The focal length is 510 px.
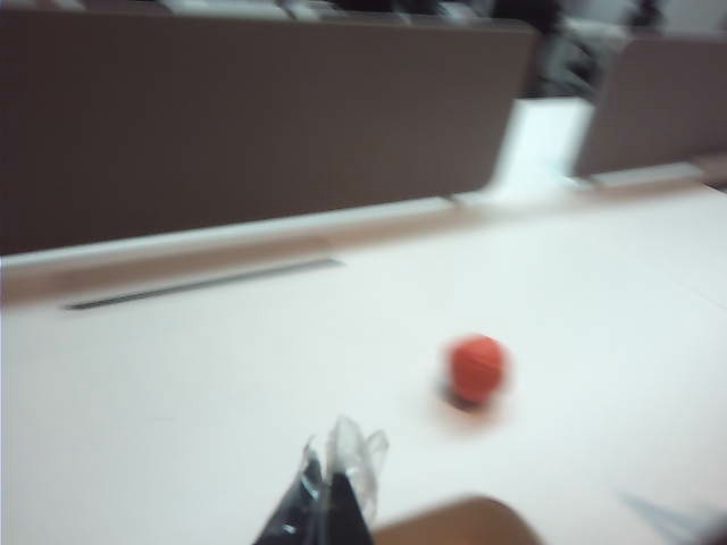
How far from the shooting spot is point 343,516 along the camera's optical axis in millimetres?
80

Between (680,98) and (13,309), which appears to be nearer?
(13,309)

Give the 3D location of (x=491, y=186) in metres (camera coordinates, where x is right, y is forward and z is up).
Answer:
(0.243, 1.060, 0.179)

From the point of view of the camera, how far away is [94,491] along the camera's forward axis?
45.1 cm

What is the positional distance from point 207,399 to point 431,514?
0.26 metres

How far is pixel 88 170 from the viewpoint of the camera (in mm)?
682

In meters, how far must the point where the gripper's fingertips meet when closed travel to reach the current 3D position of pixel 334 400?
0.48

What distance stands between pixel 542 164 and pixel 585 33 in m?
2.17

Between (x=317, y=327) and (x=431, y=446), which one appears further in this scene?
(x=317, y=327)

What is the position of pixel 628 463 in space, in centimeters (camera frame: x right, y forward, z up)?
(26.2, 53.2, -19.5)

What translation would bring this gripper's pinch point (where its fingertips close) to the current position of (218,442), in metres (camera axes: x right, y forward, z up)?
(-0.142, 0.412, -0.127)

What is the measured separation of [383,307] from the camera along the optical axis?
724mm

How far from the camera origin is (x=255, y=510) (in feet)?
1.48

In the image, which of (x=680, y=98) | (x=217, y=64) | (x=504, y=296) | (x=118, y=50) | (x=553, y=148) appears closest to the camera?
(x=118, y=50)

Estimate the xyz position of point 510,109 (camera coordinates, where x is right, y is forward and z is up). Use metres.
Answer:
(0.253, 0.954, 0.303)

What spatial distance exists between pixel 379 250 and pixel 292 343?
0.28 meters

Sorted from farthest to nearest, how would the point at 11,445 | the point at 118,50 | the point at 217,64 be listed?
the point at 217,64 > the point at 118,50 > the point at 11,445

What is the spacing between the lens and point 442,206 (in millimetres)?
1041

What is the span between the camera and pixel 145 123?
0.68m

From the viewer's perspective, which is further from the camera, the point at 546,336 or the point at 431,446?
the point at 546,336

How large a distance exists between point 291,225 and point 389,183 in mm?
191

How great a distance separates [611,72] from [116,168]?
913 mm

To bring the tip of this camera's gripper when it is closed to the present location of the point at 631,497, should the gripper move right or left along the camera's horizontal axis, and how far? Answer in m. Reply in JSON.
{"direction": "right", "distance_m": 0.256}

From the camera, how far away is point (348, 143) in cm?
84.0

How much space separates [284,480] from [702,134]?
1.31 metres

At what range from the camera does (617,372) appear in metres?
0.65

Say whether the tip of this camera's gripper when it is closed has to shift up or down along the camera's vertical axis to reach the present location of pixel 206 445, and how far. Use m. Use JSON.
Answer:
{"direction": "down", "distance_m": 0.129}
